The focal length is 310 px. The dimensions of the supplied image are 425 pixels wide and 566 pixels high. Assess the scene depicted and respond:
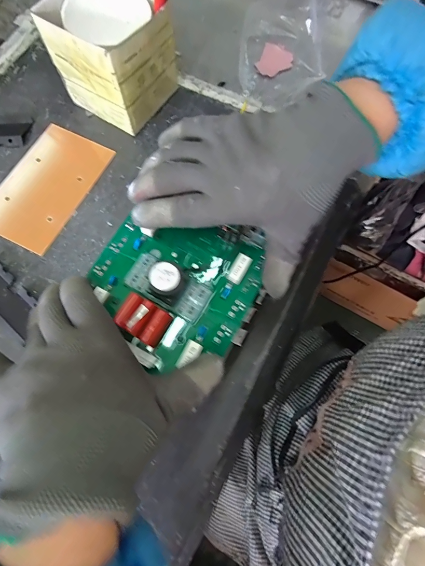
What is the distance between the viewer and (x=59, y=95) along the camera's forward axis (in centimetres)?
43.8

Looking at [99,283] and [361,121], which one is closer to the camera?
[361,121]

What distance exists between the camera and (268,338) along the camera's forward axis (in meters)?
0.33

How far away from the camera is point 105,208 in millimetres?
380

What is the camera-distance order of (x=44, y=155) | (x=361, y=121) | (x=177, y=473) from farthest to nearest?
(x=44, y=155) > (x=177, y=473) > (x=361, y=121)

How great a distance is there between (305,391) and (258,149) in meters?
0.30

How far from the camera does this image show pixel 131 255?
0.26 meters

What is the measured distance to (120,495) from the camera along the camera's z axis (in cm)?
14.0

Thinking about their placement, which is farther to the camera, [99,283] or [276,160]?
[99,283]

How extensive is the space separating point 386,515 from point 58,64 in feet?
1.68

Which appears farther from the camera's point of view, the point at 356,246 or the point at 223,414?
the point at 356,246

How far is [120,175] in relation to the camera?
39.5 centimetres

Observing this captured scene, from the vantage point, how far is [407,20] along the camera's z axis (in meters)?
0.19

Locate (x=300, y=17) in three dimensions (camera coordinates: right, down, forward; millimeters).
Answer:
(124, -375, 439)

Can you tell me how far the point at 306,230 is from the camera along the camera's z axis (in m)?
0.23

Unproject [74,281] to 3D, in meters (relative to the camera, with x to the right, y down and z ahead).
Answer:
(-0.102, -0.001, 0.232)

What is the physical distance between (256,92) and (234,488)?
550 mm

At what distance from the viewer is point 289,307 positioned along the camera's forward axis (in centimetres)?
34.0

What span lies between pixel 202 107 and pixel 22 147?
0.799 feet

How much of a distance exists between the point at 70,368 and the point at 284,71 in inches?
19.47

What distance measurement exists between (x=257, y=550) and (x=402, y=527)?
31.9 cm

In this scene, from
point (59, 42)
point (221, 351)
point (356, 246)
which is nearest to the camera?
point (221, 351)

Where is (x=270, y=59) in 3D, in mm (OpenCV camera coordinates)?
(86, -331, 461)
